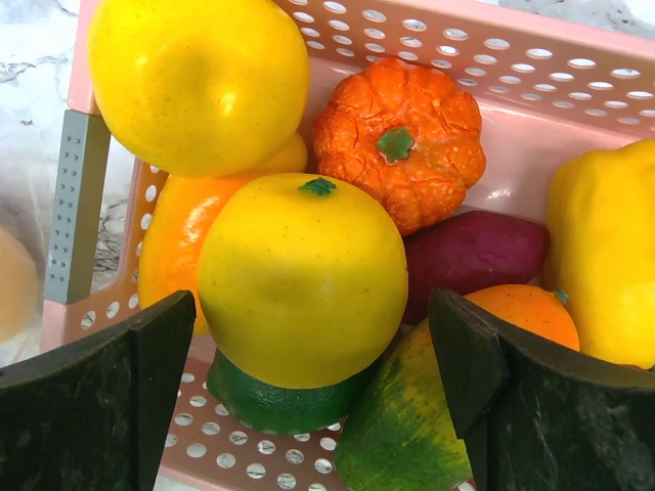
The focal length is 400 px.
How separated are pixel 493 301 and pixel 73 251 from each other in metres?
0.168

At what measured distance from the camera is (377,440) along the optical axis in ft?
0.525

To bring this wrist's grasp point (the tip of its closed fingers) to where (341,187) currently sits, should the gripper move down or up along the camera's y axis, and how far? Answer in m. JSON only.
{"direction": "up", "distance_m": 0.040}

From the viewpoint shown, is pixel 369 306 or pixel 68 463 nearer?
pixel 68 463

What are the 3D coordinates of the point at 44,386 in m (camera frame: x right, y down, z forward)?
(-0.049, 0.024, 0.069)

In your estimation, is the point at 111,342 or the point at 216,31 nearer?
the point at 111,342

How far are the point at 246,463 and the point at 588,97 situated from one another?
224 millimetres

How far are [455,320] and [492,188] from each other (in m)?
0.128

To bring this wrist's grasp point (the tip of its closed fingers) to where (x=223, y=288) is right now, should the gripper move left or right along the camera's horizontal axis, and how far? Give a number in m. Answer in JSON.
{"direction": "left", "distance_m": 0.028}

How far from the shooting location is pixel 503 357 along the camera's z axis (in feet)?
0.289

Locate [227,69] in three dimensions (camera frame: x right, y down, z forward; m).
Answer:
(-0.033, -0.058, 0.130)

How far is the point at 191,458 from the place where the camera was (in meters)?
0.183

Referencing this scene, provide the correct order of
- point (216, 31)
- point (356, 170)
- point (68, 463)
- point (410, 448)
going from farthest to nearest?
point (356, 170) > point (410, 448) > point (216, 31) > point (68, 463)

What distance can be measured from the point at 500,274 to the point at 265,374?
109 mm

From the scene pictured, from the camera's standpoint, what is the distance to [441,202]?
0.567 ft

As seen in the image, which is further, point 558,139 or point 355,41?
point 558,139

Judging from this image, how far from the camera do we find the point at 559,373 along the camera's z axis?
2.72 inches

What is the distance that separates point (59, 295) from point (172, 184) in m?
0.066

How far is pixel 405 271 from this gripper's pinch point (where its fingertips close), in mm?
37

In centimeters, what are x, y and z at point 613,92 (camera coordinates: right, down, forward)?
(11.5, -6.3, 16.1)

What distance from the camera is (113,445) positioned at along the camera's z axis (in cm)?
9.0

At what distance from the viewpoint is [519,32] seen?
0.440 ft

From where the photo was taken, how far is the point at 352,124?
0.556ft

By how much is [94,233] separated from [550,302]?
18.6 centimetres

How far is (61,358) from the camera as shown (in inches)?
3.35

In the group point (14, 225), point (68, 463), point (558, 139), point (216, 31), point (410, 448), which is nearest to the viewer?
point (68, 463)

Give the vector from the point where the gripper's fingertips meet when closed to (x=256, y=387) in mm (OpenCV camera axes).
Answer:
(-27, 46, 34)
